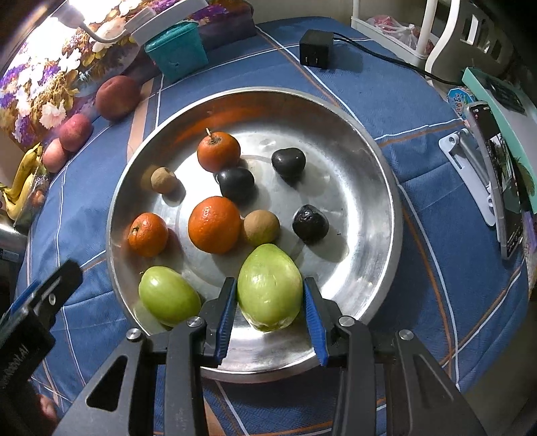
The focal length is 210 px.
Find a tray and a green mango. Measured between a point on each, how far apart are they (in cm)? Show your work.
Tray: at (347, 177), depth ~ 14.8 cm
Green mango: at (269, 283), depth ~ 9.9 cm
Gap in the image plane ~ 9.1 cm
Depth gap = 14.8 - 9.9 = 4.9 cm
Straight-line distance = sqrt(gap in the image plane**2 + depth gap**2) = sqrt(9.1**2 + 4.9**2) = 10.3 cm
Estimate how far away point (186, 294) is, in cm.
12.5
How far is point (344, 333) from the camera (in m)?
0.07
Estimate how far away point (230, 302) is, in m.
0.09
